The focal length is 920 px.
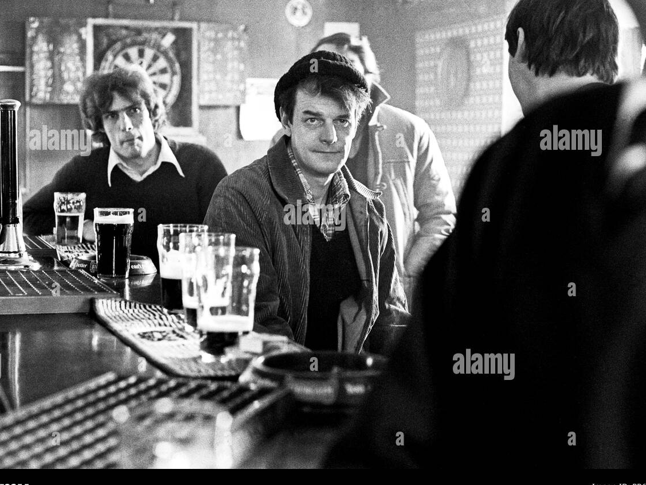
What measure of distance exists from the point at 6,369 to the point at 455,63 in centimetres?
395

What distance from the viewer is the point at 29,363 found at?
3.27 ft

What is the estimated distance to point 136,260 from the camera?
1.83 m

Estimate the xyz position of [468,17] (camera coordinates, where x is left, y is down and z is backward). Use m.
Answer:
(-0.72, -1.11, -4.53)

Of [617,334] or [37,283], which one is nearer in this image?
[617,334]

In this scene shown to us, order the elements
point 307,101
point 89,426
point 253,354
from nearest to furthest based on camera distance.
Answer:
1. point 89,426
2. point 253,354
3. point 307,101

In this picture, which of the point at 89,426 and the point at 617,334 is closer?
the point at 617,334

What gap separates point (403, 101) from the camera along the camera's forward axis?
15.4ft

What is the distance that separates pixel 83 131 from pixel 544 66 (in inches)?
136

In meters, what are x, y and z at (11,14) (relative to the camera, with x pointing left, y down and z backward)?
(1.53, -1.12, -4.47)

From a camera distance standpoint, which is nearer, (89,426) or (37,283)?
(89,426)

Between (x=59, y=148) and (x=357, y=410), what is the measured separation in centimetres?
424

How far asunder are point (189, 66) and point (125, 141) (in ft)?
7.61

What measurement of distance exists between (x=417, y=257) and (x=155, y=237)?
740 mm

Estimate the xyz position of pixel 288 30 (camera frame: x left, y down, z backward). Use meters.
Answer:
(0.18, -1.11, -4.78)

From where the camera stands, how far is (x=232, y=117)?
4827 millimetres

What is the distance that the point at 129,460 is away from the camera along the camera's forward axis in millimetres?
759

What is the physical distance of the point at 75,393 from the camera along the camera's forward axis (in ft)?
2.87

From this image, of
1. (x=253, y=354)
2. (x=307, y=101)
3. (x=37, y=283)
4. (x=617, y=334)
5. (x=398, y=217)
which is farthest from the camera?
(x=398, y=217)

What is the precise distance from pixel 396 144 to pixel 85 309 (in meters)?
1.35

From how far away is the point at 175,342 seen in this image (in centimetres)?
109

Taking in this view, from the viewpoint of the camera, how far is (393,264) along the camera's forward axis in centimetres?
190

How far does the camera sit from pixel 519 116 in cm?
65
